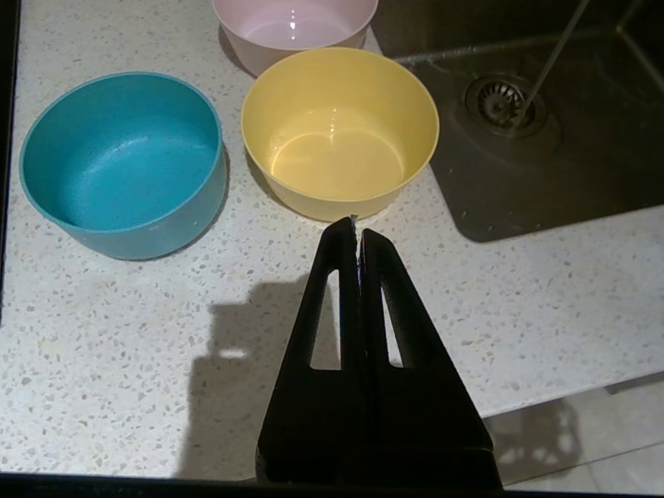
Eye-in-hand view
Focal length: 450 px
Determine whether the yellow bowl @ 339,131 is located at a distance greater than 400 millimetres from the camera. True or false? False
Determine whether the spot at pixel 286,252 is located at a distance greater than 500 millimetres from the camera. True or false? False
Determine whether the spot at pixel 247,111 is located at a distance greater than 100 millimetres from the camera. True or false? True
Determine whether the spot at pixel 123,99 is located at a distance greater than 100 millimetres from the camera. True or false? True
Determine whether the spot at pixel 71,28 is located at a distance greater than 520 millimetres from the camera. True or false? False
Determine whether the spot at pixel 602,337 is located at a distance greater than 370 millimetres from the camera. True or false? False
